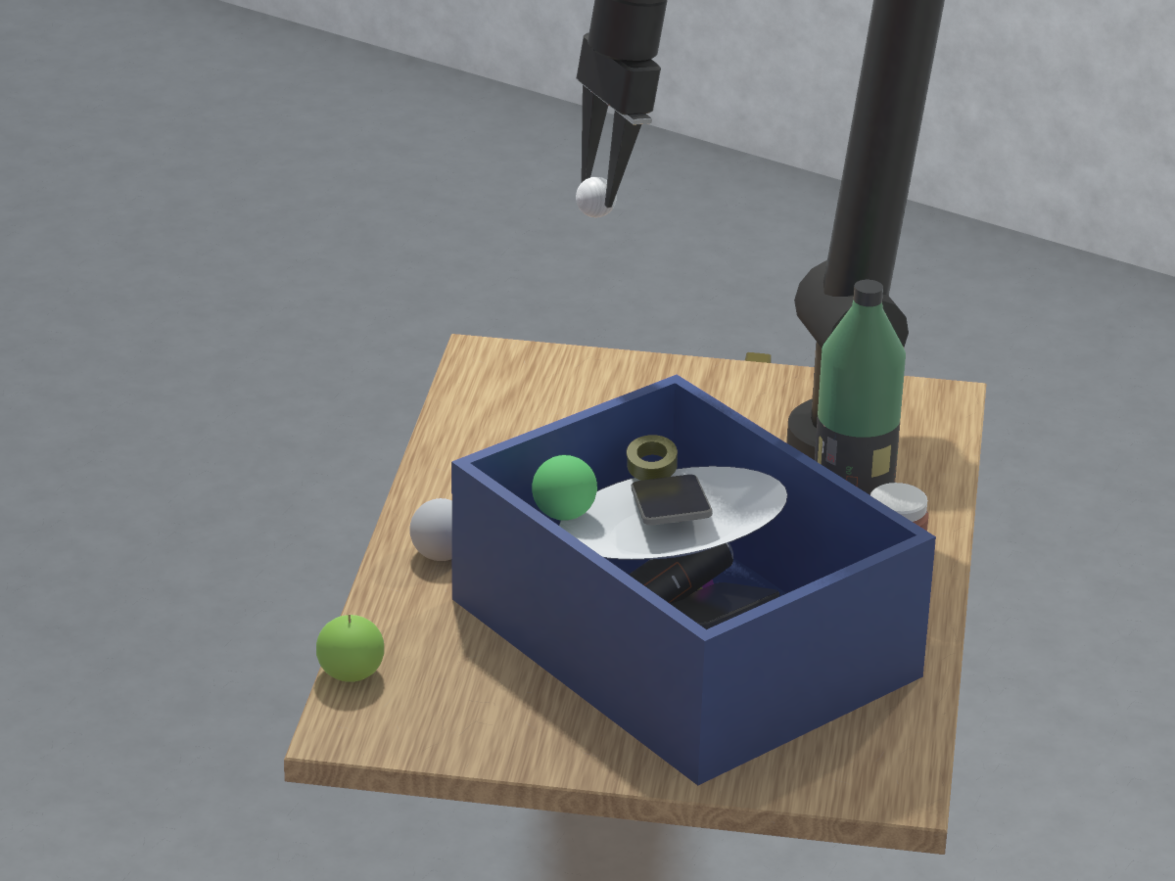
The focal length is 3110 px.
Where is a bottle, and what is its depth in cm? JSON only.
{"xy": [861, 394], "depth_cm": 323.7}
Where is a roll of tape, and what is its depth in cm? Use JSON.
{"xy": [651, 448], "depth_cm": 328.8}
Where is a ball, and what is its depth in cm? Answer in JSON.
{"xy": [564, 487], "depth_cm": 315.6}
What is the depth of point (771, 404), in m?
3.623
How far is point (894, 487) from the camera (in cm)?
325.3
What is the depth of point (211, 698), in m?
4.668
